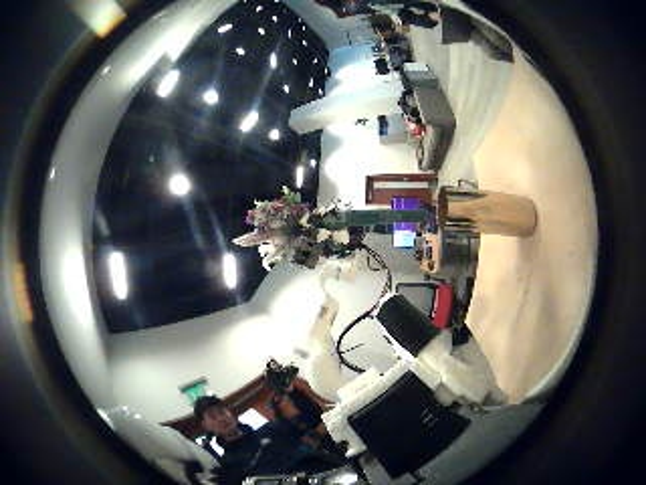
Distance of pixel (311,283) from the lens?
2.62 m
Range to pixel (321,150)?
4.60 m
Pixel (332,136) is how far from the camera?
4.45 m
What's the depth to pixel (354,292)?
2.35 m
